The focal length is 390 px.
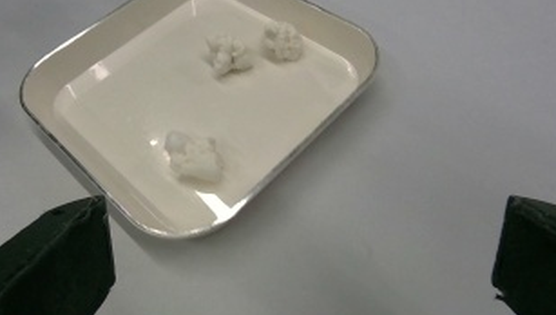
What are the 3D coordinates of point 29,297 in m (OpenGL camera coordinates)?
(-0.039, -0.022, -0.059)

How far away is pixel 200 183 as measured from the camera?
0.600 feet

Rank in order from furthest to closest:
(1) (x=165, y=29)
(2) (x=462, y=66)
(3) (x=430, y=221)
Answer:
(1) (x=165, y=29)
(2) (x=462, y=66)
(3) (x=430, y=221)

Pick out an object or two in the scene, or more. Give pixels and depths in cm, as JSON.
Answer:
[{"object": "square white tray", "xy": [66, 64], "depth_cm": 22.3}]

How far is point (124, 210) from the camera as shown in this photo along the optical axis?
15.9 centimetres

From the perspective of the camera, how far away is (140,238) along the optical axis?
171 mm

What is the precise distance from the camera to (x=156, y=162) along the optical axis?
0.630 ft

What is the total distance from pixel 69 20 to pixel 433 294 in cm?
27.2

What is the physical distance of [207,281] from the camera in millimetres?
159

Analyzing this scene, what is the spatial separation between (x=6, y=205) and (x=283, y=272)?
0.14m

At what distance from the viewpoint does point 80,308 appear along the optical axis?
70mm

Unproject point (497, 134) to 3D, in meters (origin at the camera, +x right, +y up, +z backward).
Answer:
(0.104, 0.011, -0.191)

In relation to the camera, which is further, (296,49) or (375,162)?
(296,49)

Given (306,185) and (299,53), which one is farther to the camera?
(299,53)

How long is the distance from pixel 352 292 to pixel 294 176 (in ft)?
0.19

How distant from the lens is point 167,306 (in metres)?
0.15

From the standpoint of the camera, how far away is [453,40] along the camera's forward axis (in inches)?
9.00

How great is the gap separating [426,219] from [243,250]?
0.08 metres
